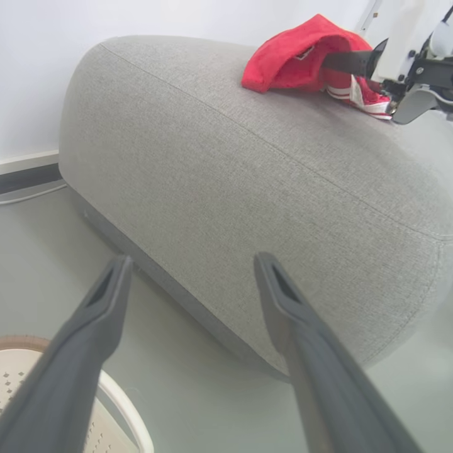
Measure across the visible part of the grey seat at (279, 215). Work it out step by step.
Actual size: about 53.8 cm
Edges: (60, 133), (452, 281)
Size in the image = sqrt((452 - 60)^2 + (281 - 133)^2) = 419 px
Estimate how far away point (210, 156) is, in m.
0.335
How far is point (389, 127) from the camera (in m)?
0.383
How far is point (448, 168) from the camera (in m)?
0.367
